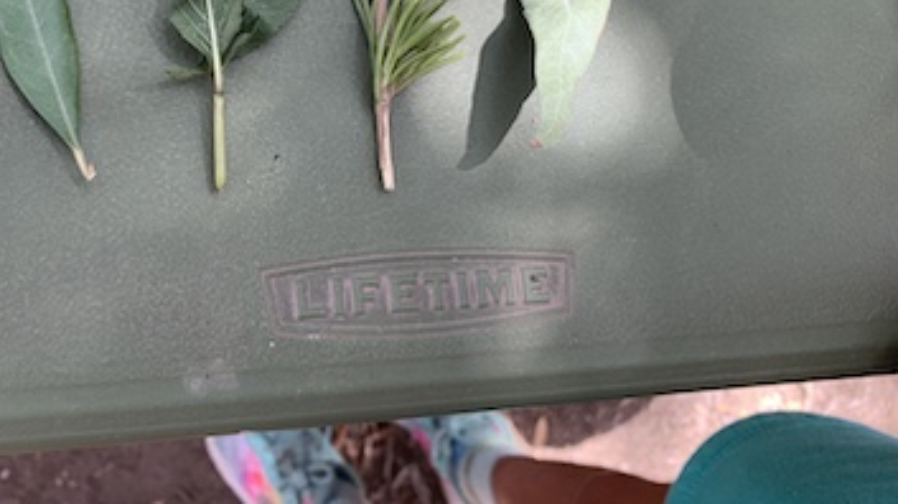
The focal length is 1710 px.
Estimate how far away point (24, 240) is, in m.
0.54
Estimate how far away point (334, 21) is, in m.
0.57
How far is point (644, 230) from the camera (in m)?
0.58
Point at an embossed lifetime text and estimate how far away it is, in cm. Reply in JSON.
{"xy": [415, 291], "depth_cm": 56.1}
